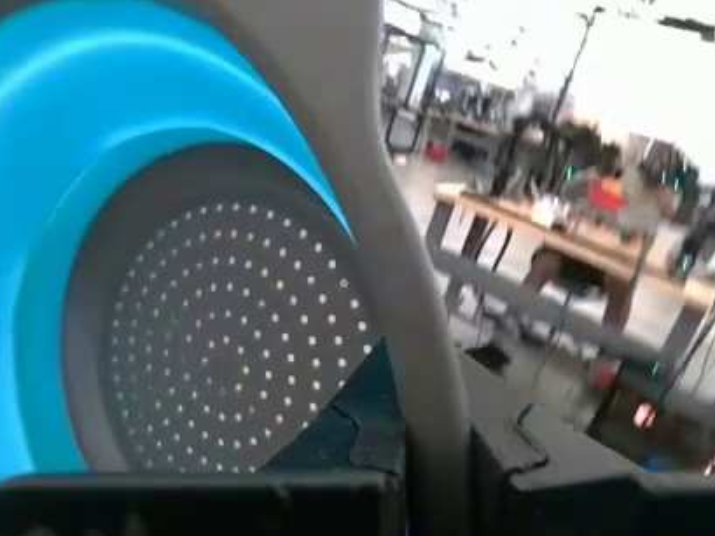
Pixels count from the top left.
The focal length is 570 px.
farther from viewpoint the surface at 652,456 vs the surface at 621,74: the surface at 621,74
the surface at 506,49 depth estimate: 3.47 m
nearest to cam (the surface at 635,404|the surface at 128,348): the surface at 128,348
spatial distance the surface at 506,49 to the surface at 128,348: 3.72 m
straight-line distance the surface at 635,404 to the surface at 652,456: 0.20 m
the surface at 663,81 z-depth: 3.04 m
